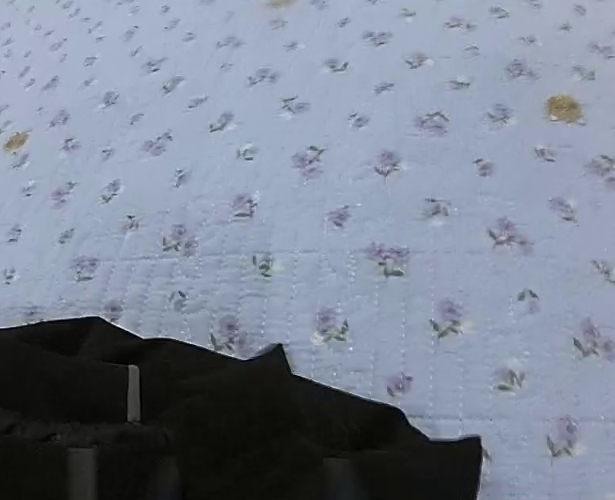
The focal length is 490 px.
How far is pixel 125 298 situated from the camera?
19.8 cm

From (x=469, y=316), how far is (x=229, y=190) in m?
0.12

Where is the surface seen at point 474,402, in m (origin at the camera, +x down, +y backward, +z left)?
(0.049, -0.153, -0.057)

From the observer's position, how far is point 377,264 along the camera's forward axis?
18.7cm

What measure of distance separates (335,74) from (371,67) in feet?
0.06

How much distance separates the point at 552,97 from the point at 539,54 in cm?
3.7

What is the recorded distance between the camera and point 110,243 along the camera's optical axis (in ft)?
0.71

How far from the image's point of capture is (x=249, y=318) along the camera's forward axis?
18.3 cm

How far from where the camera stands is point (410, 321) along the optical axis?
17.2cm

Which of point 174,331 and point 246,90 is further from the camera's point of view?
point 246,90

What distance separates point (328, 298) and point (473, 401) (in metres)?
0.07

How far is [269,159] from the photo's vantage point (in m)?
0.23

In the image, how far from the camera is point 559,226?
183mm

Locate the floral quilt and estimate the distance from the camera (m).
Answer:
[420, 174], 0.207 m

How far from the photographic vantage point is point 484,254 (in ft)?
0.60

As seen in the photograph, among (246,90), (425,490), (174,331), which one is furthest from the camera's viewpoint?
(246,90)

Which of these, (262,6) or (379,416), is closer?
(379,416)

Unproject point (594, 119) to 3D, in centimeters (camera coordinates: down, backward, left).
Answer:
(-7.0, -20.7, -14.0)
